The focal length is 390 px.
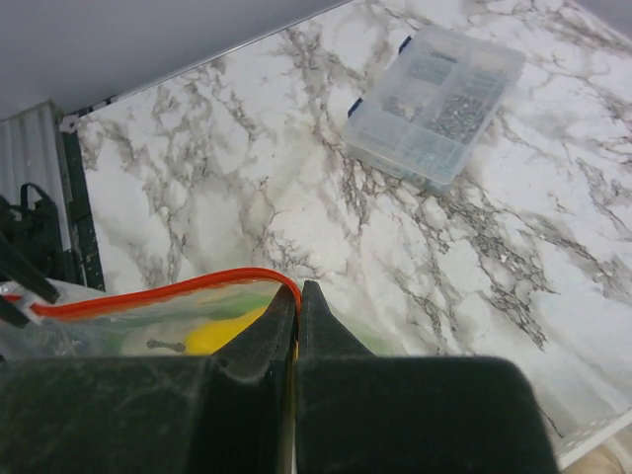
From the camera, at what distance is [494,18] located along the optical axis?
21.18 inches

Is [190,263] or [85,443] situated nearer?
[85,443]

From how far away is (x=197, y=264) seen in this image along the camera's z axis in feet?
1.416

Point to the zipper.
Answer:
(158, 293)

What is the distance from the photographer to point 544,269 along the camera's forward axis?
375 millimetres

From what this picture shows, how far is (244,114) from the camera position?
52.2 centimetres

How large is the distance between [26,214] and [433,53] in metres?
0.543

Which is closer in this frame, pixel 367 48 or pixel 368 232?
pixel 368 232

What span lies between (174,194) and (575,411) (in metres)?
0.469

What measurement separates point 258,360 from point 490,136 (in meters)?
0.455

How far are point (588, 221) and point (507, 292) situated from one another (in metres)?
0.117

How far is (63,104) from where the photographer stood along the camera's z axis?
600 mm

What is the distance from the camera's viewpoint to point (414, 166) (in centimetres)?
40.5

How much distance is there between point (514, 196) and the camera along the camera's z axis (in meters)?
0.413

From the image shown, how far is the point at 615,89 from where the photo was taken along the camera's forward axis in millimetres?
456

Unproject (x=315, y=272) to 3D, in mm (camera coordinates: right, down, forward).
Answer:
(-3, 35, 408)

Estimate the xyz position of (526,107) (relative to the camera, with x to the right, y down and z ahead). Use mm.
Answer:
(251, -159, 463)

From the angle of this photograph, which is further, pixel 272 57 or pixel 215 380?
pixel 272 57
